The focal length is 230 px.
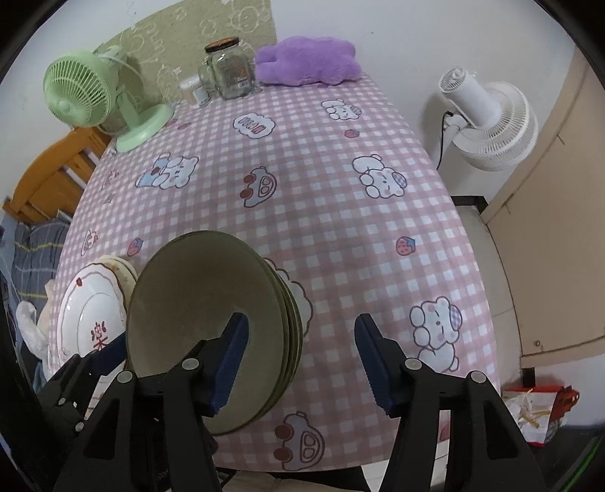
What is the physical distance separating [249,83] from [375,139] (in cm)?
30.6

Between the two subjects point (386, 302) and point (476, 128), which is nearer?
point (386, 302)

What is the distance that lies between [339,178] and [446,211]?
0.146 meters

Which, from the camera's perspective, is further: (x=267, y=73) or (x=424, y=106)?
(x=424, y=106)

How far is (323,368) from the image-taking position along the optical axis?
0.651 ft

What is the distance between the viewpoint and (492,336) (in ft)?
0.609

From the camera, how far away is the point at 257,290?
0.127 metres

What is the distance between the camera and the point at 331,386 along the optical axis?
0.626 ft

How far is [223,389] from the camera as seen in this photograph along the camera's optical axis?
73mm

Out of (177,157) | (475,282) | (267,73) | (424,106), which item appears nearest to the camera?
(475,282)

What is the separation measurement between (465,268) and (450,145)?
0.483 meters

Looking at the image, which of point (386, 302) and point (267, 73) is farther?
point (267, 73)

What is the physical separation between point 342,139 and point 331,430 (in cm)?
37.2

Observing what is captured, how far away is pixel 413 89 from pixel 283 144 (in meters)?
0.506

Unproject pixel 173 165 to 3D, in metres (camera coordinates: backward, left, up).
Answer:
(-0.332, 0.216, 0.161)

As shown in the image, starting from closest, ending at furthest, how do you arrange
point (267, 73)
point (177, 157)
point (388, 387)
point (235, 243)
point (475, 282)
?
point (388, 387) → point (235, 243) → point (475, 282) → point (177, 157) → point (267, 73)

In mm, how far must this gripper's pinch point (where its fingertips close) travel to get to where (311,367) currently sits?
96

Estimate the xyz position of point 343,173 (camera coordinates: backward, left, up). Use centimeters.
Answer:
(-28.7, -5.6, 11.3)

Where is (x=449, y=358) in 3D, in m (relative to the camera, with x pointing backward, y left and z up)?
(-0.186, -0.152, -0.101)

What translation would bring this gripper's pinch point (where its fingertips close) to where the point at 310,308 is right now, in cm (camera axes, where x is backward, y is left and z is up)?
(-9.3, -0.9, -1.1)

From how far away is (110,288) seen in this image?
200 mm

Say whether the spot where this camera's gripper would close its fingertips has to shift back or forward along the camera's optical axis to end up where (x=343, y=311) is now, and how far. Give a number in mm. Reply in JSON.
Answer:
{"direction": "forward", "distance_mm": 89}

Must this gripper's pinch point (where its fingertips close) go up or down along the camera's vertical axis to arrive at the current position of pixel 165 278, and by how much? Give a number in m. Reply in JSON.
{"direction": "up", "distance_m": 0.023}

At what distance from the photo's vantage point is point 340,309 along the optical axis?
0.220m

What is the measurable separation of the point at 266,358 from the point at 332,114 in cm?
38.8

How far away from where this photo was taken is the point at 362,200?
267 mm

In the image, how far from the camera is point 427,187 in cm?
26.8
